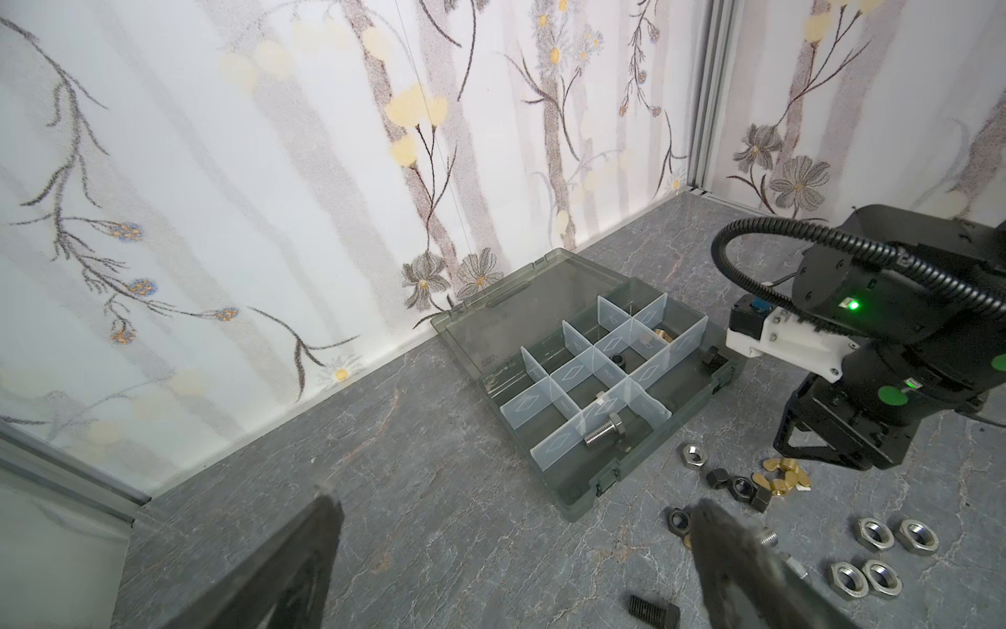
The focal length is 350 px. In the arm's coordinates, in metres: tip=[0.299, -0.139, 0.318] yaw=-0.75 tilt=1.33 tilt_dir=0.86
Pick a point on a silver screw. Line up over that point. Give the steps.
Silver screw: at (601, 429)
Going straight down, the gripper lands: below the picture
Gap right in the picture ≈ 0.061 m
Gap up in the picture ≈ 0.193 m
Picture right, in the arm's axes = (cos(yaw), sin(yaw)) = (cos(-0.75), sin(-0.75)) = (0.732, -0.682)
Picture up, in the arm's axes = (-sin(yaw), cos(yaw)) = (0.682, 0.732)
Move = gap right · picture right + gap up · picture up = 0.061 · (0.732, -0.682) + 0.193 · (0.682, 0.732) = (0.176, 0.100) m
New position = tip + move = (0.299, -0.139) + (0.176, 0.100) = (0.475, -0.039) m
Distance to move = √(0.176² + 0.100²) = 0.202 m
Lined up before the move (within 0.02 m)? 0.202 ≥ 0.02, so no
